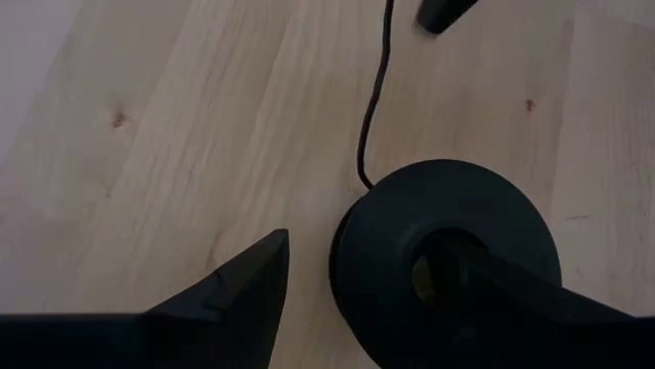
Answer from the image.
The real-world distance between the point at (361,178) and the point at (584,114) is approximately 10.7 cm.
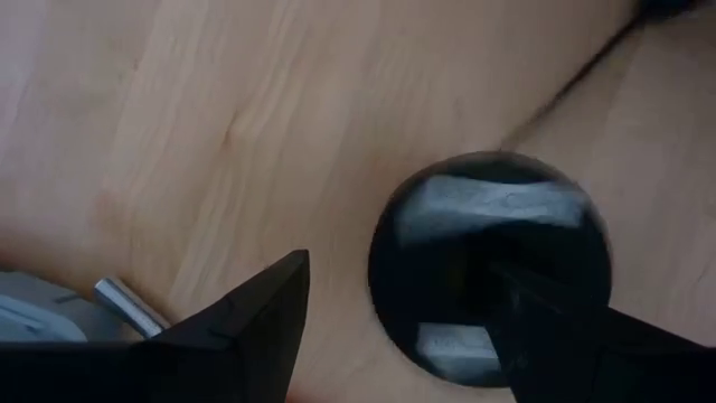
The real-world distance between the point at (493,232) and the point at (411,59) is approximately 7.3 cm.
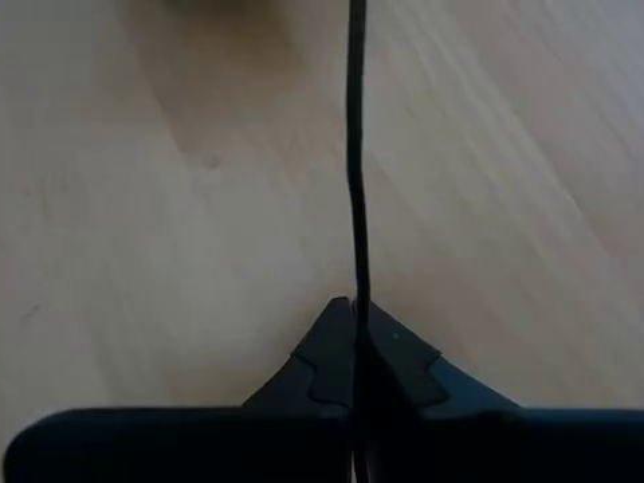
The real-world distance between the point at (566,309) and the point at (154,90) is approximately 12.1 cm.
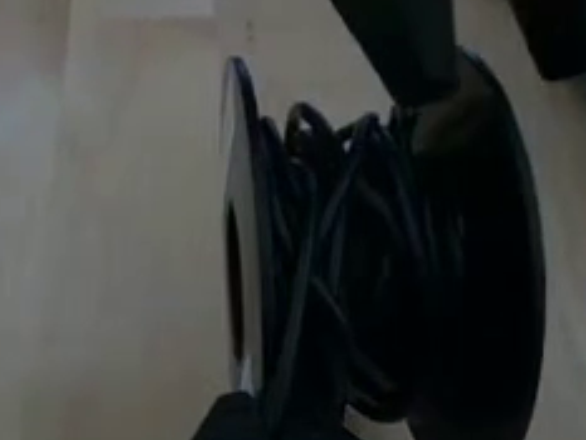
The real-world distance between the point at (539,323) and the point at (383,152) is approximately 3.1 cm.
